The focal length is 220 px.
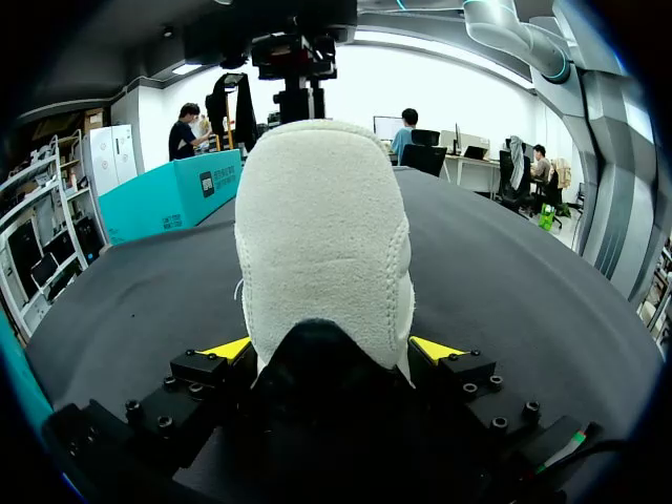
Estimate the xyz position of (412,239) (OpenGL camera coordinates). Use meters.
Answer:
(0.095, 0.021, -0.258)

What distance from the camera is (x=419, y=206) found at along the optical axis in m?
0.379

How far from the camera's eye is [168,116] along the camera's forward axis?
7.465 ft

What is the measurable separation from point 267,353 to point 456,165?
3.420 m

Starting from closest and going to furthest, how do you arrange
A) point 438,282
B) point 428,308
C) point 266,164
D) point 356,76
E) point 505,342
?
point 266,164, point 505,342, point 428,308, point 438,282, point 356,76

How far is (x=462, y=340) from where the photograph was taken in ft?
0.400

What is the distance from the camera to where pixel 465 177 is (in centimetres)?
315.8

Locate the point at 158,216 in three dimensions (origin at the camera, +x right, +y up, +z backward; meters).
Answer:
(-0.353, 0.081, -0.336)

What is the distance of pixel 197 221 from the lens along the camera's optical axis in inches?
15.19

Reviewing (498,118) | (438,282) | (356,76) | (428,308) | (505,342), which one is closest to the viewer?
(505,342)

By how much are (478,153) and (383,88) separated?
64.19 inches

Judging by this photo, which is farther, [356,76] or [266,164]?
[356,76]

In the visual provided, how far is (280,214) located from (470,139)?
12.784 ft

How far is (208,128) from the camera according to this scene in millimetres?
2536

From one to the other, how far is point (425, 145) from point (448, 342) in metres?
2.077

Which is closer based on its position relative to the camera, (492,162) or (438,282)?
(438,282)

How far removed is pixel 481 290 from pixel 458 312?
0.043 meters

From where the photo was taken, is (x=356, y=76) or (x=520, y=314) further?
(x=356, y=76)

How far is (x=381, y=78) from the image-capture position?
7.650ft

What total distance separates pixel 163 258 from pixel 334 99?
10.184ft

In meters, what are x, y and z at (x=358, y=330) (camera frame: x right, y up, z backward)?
(0.008, -0.025, -0.073)

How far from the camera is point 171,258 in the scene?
0.848ft

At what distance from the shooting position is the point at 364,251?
7.1 centimetres
